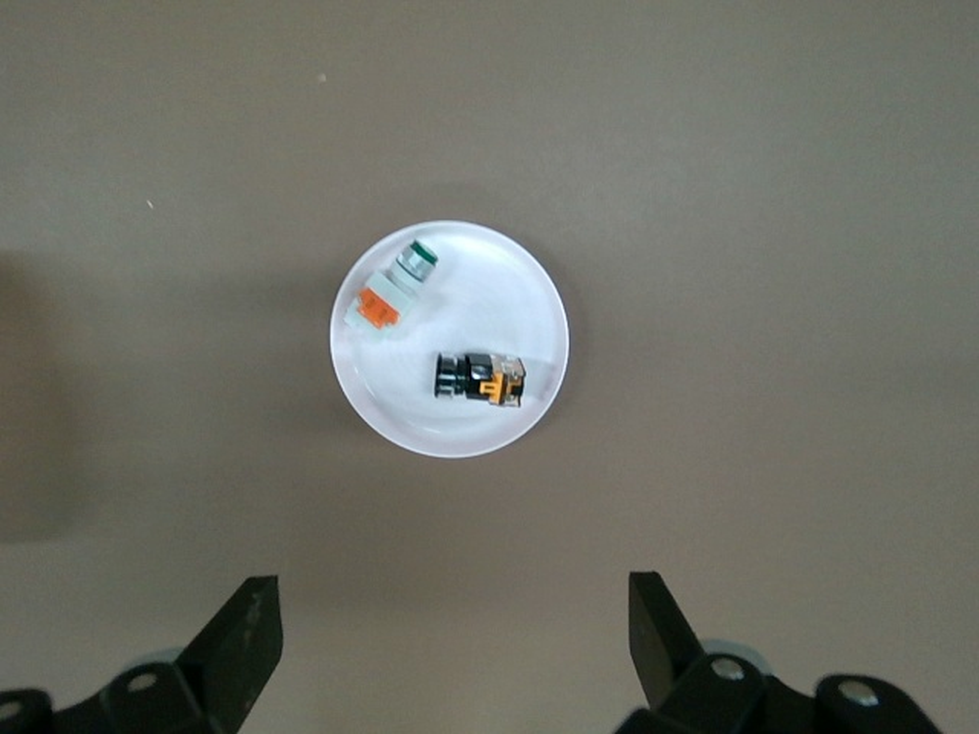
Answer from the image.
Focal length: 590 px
How far away from the fingertips is the plate @ x=487, y=298?
[a] 48.7 centimetres
[b] 32.0 centimetres
[c] 21.0 centimetres
[d] 74.0 centimetres
Answer:
[b] 32.0 centimetres
